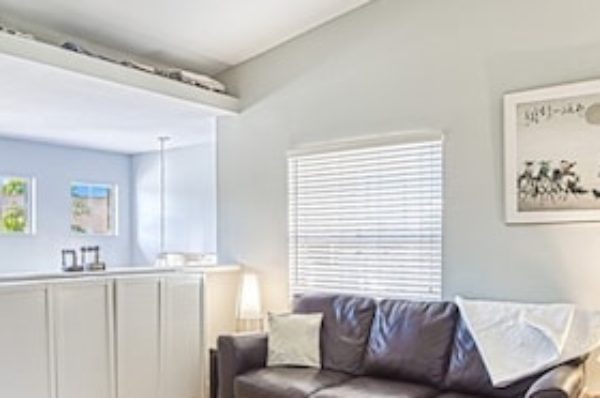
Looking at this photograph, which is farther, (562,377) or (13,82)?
(13,82)

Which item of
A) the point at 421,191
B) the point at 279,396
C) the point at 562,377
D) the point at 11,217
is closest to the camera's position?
the point at 562,377

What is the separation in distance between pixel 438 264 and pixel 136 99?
2.49 meters

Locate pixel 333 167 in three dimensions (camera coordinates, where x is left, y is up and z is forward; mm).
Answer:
(-256, 222, 4671)

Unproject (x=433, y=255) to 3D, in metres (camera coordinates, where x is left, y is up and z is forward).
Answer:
(-0.91, -0.40, 4.12)

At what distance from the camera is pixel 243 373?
3.82 meters

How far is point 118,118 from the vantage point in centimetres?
529

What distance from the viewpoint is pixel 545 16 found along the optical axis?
3.73 meters

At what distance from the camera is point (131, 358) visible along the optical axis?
13.0 ft

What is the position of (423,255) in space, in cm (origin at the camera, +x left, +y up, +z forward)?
(-85, -40, 417)

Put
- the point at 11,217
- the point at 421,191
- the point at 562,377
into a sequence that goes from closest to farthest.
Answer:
the point at 562,377
the point at 421,191
the point at 11,217

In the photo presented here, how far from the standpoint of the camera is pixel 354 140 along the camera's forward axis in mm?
4498

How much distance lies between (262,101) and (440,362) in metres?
2.61

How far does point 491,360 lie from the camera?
10.5 ft

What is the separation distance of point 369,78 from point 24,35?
2266 mm

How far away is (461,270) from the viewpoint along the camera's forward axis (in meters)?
3.96

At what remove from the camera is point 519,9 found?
12.6 ft

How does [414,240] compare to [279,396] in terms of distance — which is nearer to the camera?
[279,396]

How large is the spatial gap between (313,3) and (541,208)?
2109 millimetres

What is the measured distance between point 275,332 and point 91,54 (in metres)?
2.20

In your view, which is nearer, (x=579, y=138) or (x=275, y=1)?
(x=579, y=138)

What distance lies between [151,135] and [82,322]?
2858 mm

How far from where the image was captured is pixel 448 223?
13.2 ft
